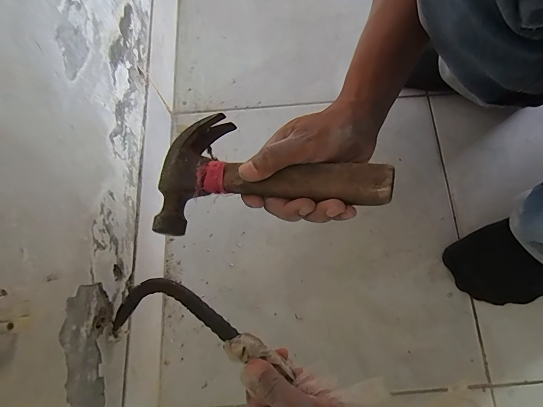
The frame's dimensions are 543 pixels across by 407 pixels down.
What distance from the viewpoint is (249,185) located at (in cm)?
28.6

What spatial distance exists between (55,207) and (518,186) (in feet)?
1.719

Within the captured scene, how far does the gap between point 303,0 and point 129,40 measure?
1.034ft

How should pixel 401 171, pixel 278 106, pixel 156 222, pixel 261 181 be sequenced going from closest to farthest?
pixel 261 181 → pixel 156 222 → pixel 401 171 → pixel 278 106

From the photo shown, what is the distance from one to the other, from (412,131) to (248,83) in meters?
0.266

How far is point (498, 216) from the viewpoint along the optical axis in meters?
0.409

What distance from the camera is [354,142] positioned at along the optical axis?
0.270 meters

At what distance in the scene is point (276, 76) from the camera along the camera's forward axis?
1.697 ft

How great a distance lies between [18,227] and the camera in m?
0.220

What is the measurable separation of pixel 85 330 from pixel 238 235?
210 millimetres

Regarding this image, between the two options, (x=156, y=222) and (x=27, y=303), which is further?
(x=156, y=222)

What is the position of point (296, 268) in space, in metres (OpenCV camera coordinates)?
(0.035, 0.087, 0.433)

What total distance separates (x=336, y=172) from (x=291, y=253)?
205 mm

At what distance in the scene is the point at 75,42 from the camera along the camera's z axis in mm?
295

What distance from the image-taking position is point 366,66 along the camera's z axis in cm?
28.6

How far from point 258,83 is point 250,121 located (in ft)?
0.227

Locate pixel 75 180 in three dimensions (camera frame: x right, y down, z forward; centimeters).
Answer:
(-16.0, -1.9, 28.2)

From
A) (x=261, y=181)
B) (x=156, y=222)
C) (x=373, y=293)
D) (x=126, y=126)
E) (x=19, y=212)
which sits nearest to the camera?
(x=19, y=212)

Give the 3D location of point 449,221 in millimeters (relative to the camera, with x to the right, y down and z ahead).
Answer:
(247, 25, 428)

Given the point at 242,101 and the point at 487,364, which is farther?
the point at 242,101

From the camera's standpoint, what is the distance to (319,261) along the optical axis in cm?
43.0

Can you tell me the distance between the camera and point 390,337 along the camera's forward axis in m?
0.393

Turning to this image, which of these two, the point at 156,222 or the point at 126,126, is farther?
the point at 126,126
